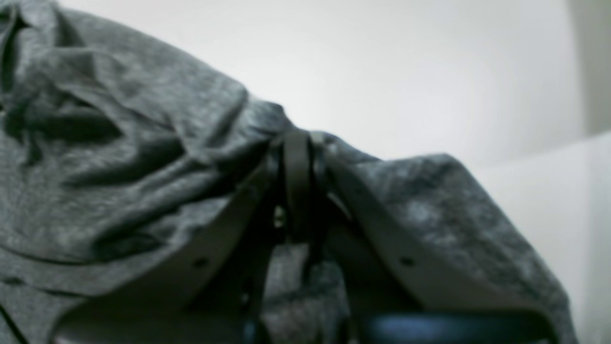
[INFO] viewer distance to the spot at [218, 178] (mm): 116
[INFO] range to the spot at [371, 99] (mm): 128
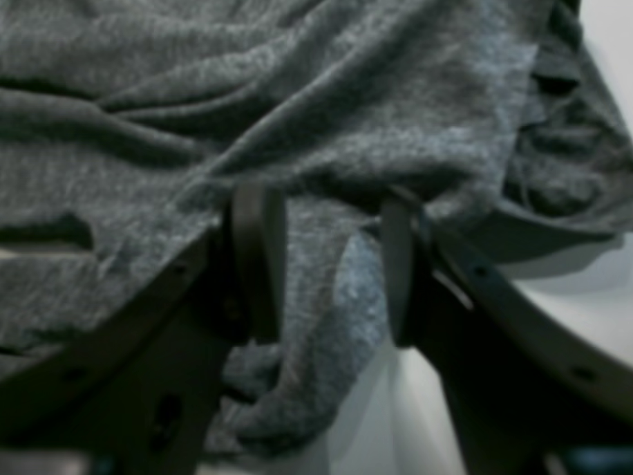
[INFO] viewer distance to the spot at [453, 456] (mm): 140
[INFO] range to the spot at [289, 40] (mm): 180
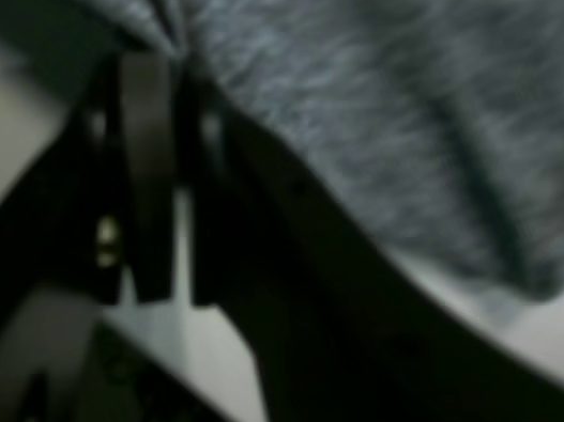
[INFO] viewer distance to the spot at [186, 361] (mm): 141
[INFO] range to the spot at [393, 170] (mm): 144
